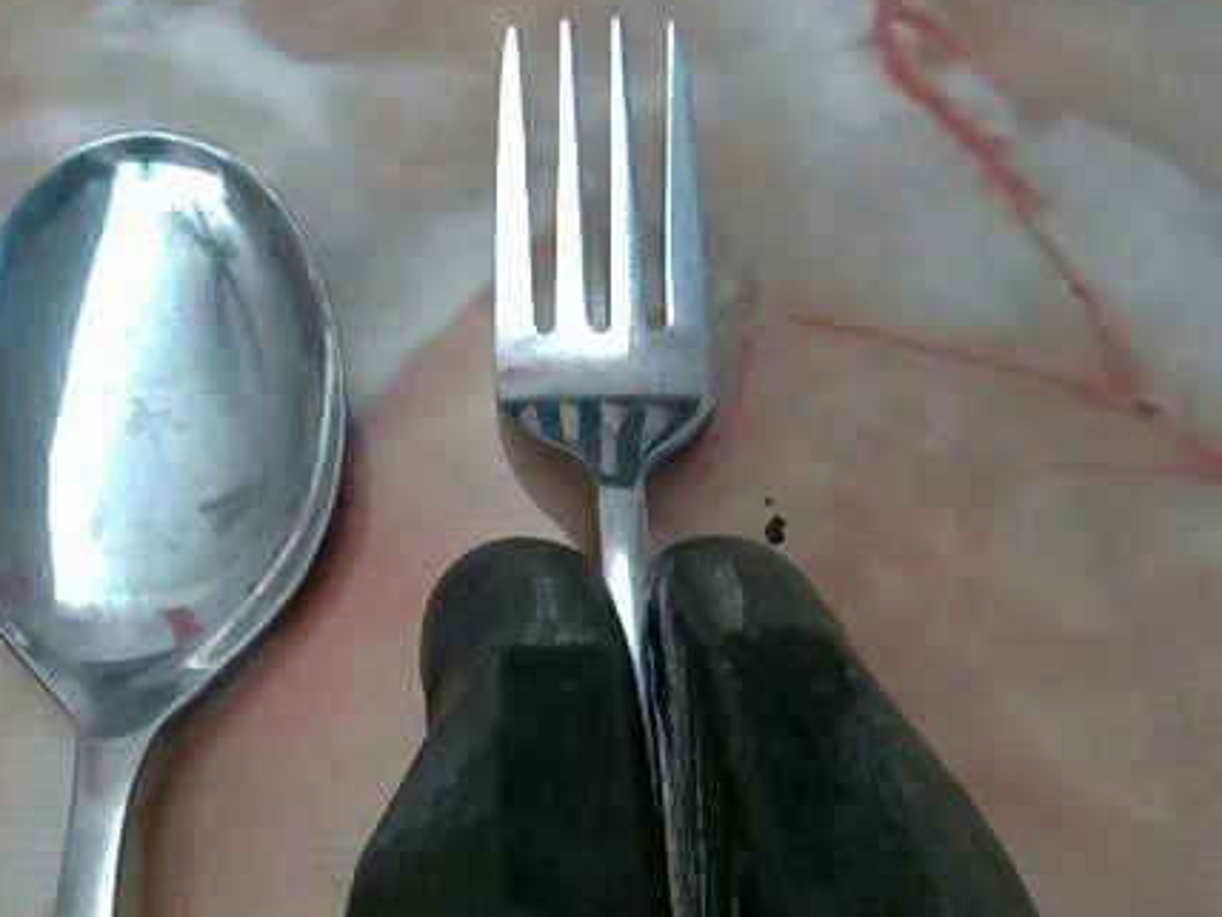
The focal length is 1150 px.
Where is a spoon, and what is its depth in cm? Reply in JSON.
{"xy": [144, 384], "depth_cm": 10.4}
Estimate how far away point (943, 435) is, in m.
0.116
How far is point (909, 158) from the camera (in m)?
0.135
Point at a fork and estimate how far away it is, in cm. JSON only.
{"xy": [615, 392], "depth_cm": 12.0}
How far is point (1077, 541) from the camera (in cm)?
11.0
